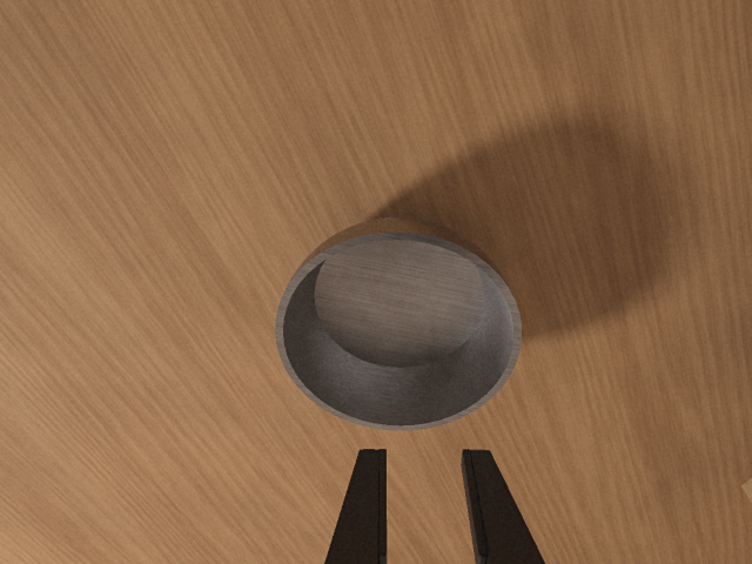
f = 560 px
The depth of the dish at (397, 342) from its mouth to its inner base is 0.023 meters.
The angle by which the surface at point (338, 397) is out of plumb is 7 degrees.
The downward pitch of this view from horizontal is 59 degrees.
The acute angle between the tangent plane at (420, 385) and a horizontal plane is 69 degrees.
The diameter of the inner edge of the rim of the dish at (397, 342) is 0.072 meters.
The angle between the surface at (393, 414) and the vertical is 6 degrees.
